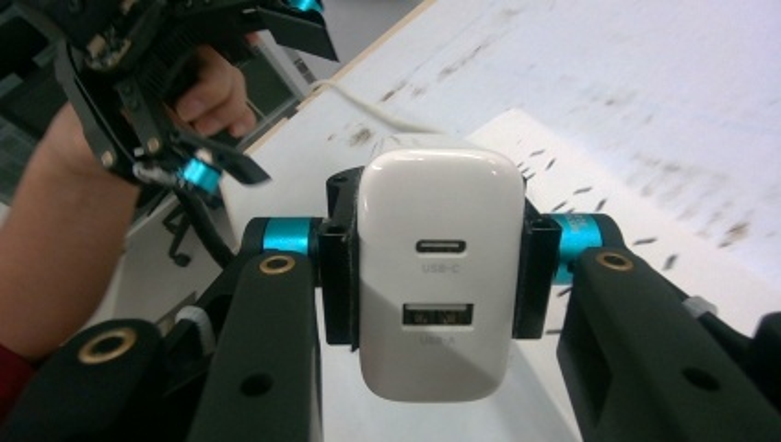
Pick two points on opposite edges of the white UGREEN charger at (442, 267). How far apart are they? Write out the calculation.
True size ~ 3.3 cm
Endpoints: (360, 267), (516, 267)
Size in pixels = 516 - 360 = 156 px
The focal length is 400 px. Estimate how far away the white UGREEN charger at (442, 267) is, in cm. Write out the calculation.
Distance = focal length * true size / size in pixels = 400 * 3.3 / 156 = 8.5 cm
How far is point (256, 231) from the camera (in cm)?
8.9
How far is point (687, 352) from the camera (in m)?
0.05
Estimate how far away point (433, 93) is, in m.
0.41
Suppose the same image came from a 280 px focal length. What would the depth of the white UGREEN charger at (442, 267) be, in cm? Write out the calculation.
Distance = focal length * true size / size in pixels = 280 * 3.3 / 156 = 5.9 cm
